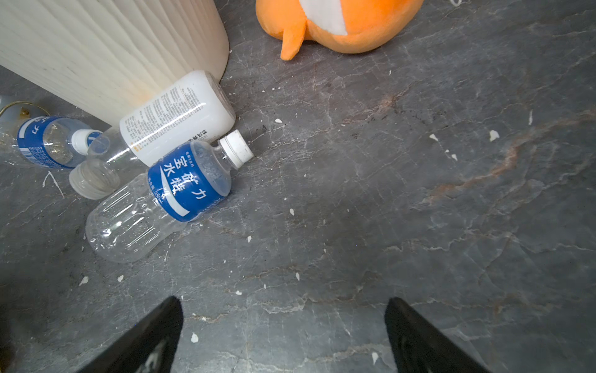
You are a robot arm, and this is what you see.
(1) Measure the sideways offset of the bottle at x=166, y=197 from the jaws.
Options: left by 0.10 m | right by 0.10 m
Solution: left by 0.10 m
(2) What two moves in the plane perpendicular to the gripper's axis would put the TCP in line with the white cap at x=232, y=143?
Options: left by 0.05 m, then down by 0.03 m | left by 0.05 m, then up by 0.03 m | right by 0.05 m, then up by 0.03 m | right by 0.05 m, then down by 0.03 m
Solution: left by 0.05 m, then up by 0.03 m
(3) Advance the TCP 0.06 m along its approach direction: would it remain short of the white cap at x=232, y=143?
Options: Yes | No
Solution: Yes
